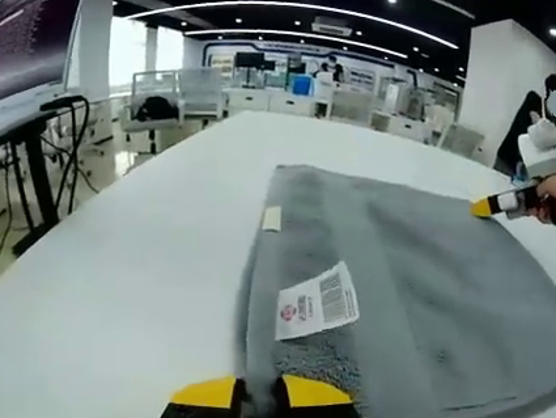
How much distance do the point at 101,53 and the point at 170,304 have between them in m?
4.523

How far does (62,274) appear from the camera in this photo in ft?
0.528

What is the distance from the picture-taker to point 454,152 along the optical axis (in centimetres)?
248.3

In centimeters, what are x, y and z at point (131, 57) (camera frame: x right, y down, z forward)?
(-272.7, -304.8, 422.6)

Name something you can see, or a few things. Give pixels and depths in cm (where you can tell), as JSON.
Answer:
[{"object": "table", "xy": [110, 313], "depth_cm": 14.0}, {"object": "large monitor", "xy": [18, 32]}, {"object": "towel", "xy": [411, 300], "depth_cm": 16.7}]

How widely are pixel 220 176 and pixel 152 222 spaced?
0.139m

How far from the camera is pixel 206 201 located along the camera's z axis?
29.0 cm

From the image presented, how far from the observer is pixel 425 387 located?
0.105 meters

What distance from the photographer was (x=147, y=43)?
4529 millimetres

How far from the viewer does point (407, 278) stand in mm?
189

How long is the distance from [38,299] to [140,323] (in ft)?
0.296

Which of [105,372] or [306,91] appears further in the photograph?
[306,91]

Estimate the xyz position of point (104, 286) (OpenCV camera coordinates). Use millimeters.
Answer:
(-121, 49, 159)

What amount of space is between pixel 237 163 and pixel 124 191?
0.175 metres

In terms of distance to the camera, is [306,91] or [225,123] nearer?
[225,123]

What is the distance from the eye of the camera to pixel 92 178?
2267 mm

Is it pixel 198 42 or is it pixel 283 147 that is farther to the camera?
pixel 198 42

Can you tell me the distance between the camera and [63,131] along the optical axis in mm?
2210
